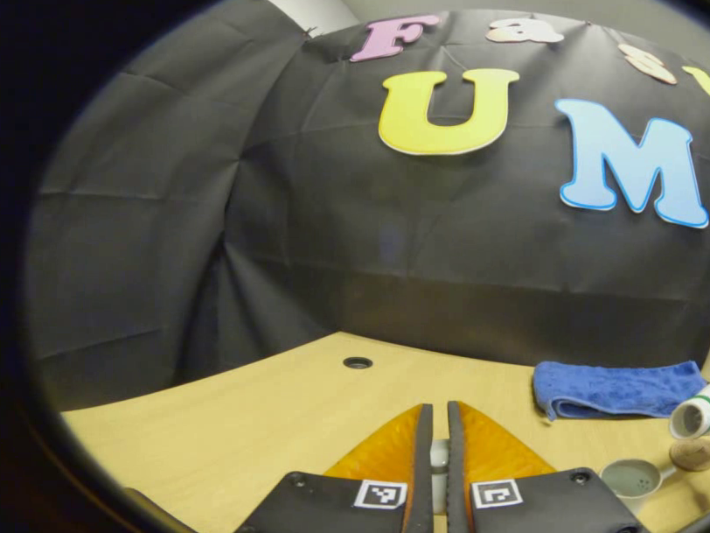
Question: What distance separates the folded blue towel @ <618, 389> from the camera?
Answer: about 26.6 cm

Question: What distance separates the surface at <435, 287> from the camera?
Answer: about 61.1 cm

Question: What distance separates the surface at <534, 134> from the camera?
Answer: about 48.2 cm

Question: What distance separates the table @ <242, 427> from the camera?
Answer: about 27.9 cm

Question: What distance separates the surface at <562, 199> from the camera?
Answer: about 45.7 cm

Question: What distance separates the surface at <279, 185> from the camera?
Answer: about 72.2 cm

